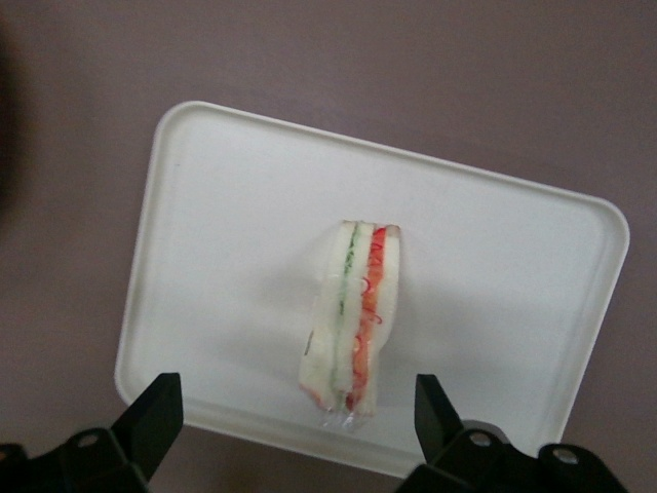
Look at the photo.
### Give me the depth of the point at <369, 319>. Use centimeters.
Roughly 30.0 centimeters from the viewpoint.

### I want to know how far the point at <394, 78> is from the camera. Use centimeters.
I'd say 30.5 centimeters.

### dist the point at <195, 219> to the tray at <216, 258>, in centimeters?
Roughly 3.6 centimeters.

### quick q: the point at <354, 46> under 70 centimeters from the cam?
yes

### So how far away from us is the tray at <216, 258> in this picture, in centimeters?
The tray at <216, 258> sits about 32.8 centimeters away.

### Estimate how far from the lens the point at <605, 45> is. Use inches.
I'd estimate 11.6 inches.

